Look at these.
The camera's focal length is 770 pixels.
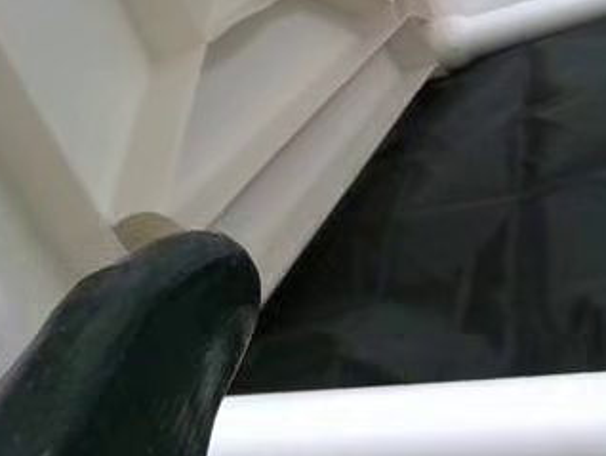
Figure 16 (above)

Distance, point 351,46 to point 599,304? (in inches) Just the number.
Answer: 12.0
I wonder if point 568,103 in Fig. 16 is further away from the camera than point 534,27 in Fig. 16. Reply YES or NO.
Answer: NO
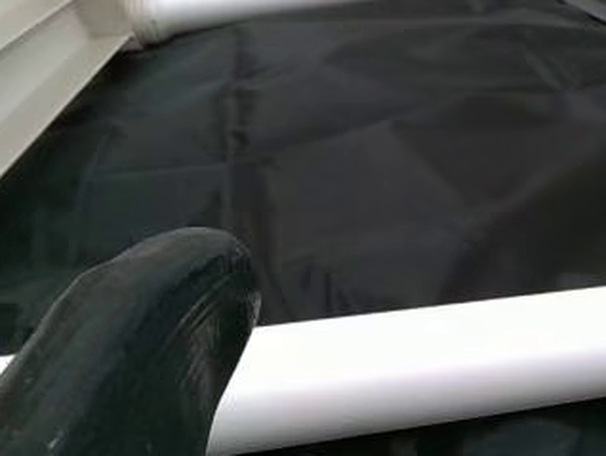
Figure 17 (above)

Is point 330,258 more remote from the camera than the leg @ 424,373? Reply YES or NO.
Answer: YES
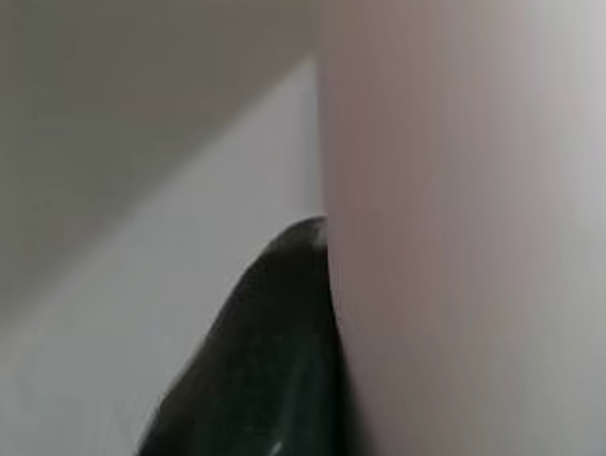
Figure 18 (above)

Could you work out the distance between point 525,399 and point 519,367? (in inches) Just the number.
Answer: 0.1
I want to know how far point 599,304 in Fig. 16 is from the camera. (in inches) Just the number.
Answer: 10.9
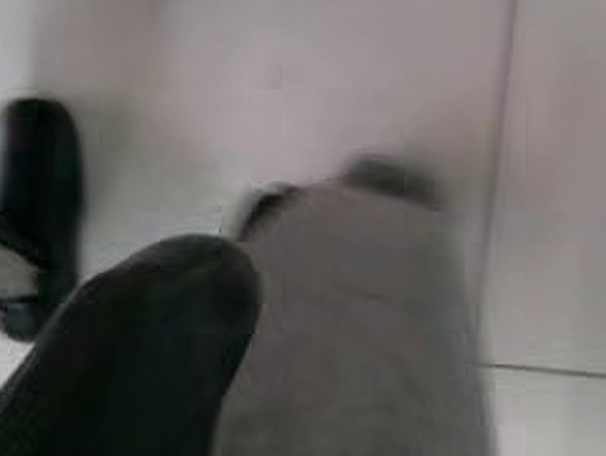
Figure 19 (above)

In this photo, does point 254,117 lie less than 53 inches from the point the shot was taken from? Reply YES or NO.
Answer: YES
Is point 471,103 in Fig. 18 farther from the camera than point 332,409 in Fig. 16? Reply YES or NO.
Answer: NO
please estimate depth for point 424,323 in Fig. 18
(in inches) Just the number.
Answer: 2.4
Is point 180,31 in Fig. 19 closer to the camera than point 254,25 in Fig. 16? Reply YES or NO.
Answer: NO
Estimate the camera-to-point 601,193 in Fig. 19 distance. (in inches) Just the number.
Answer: 22.6
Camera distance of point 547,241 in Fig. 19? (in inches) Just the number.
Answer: 22.8
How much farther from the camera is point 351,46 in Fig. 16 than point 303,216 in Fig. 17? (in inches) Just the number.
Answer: 8.5
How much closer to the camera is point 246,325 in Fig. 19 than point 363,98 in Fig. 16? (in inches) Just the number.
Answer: 17.1
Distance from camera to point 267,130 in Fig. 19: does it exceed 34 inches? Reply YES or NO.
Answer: NO
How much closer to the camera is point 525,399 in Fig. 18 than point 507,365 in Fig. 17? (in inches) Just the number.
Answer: 5.0
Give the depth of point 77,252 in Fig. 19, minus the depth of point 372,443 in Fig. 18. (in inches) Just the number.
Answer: 21.0
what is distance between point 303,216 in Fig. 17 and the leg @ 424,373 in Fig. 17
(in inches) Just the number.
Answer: 5.1
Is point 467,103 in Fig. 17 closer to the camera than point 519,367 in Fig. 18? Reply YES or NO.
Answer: NO
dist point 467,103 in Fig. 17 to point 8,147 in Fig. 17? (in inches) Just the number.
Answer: 9.4
